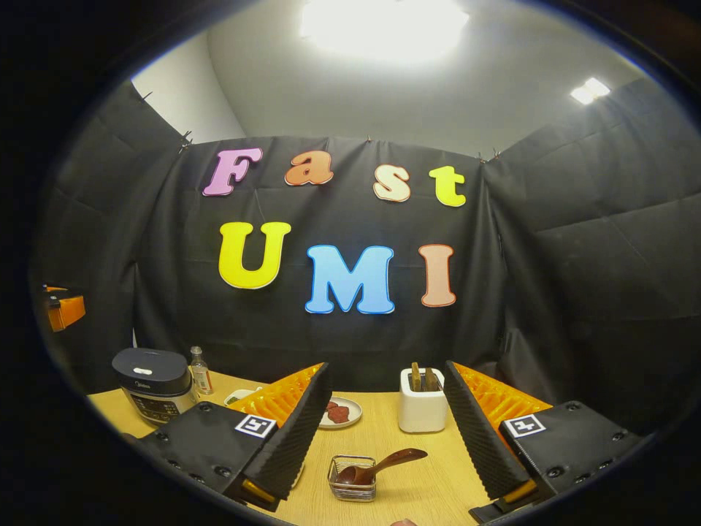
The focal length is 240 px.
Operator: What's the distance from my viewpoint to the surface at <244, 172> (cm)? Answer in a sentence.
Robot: The surface at <244, 172> is at a depth of 115.4 centimetres.
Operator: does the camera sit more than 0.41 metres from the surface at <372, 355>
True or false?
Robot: True
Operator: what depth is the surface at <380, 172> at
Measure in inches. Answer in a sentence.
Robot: From the lens, the surface at <380, 172> is about 47.1 inches away.
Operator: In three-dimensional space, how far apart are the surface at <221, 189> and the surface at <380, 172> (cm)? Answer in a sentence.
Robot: The segment joining the surface at <221, 189> and the surface at <380, 172> has a length of 91.4 centimetres.
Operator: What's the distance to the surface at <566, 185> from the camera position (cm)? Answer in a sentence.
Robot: In camera coordinates, the surface at <566, 185> has a depth of 58.1 centimetres.
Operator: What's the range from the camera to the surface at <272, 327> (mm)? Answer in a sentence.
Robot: The depth of the surface at <272, 327> is 964 millimetres.
